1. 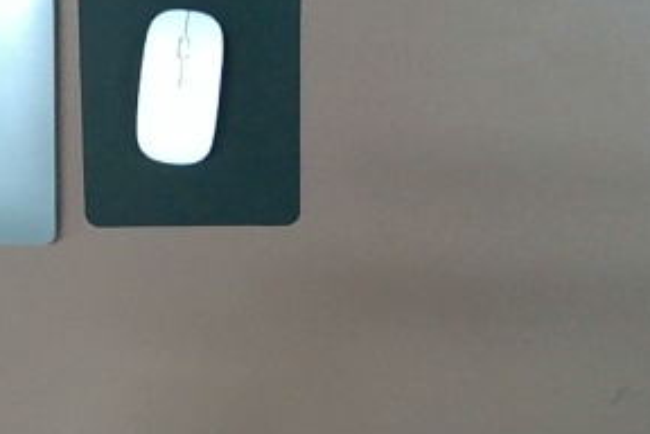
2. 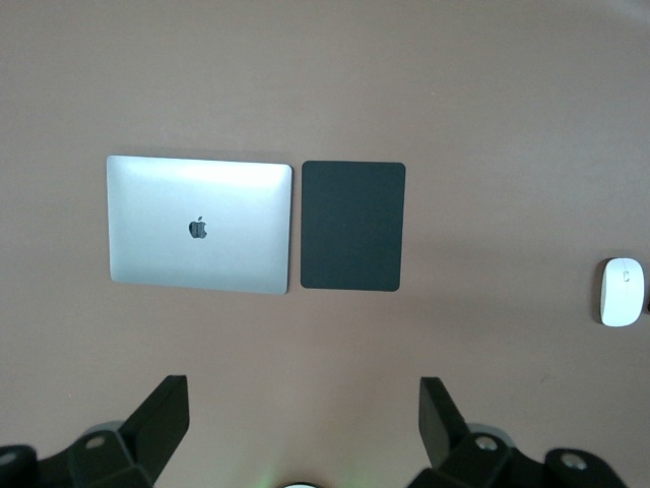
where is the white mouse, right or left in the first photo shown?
Left.
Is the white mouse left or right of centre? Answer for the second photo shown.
Right.
